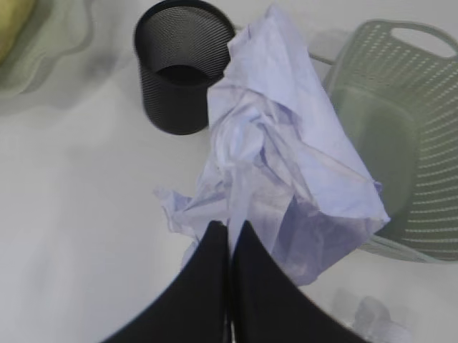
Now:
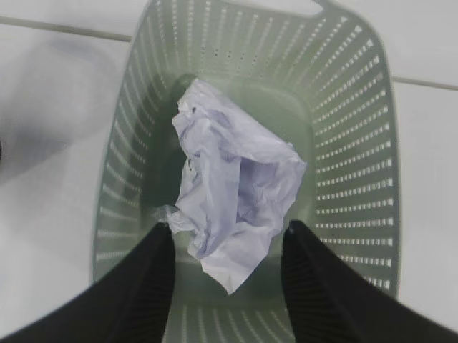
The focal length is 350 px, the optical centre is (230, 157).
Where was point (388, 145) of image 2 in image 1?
out of view
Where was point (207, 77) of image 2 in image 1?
[350, 88]
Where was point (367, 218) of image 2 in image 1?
out of view
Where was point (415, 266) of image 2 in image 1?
out of view
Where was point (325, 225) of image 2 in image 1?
[427, 201]
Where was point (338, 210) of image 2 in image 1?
[439, 191]
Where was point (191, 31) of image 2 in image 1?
[358, 54]
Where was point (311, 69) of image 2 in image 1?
[430, 96]
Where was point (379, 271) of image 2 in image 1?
out of view
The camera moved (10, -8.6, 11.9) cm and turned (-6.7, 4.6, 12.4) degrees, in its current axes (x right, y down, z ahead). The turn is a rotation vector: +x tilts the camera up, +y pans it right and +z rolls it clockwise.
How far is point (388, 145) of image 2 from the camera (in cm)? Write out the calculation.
Same point in image 1: out of view, so can't triangulate
Depth by eye ≈ 20.3 cm
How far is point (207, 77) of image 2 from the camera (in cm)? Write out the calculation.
Same point in image 1: (350, 88)
Lens distortion: small
Corrected for the turn = (350, 88) rotated by (6.7, -4.6, -12.4) degrees = (301, 25)
Parallax in x = 301 - 207 = 94 px
Pixels from centre = 301 - 230 = 71 px
Depth = (focal length * move right - pixels from centre * move ahead) / parallax = (350 * 10 - 71 * 11.9) / 94 = (3500 - 844.9) / 94 = 2655.1 / 94 = 28.2 cm
